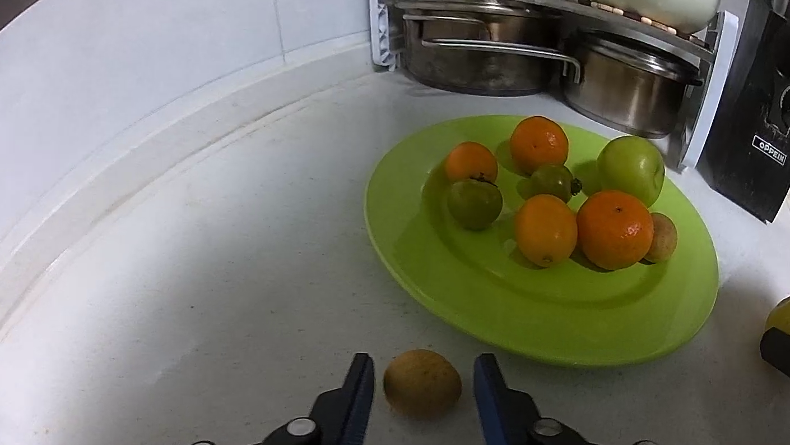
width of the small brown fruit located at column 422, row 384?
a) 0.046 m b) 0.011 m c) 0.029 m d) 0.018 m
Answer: c) 0.029 m
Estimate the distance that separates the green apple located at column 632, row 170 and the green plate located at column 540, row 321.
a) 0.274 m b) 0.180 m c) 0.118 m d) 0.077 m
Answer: c) 0.118 m
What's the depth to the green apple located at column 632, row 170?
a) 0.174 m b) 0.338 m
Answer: a) 0.174 m
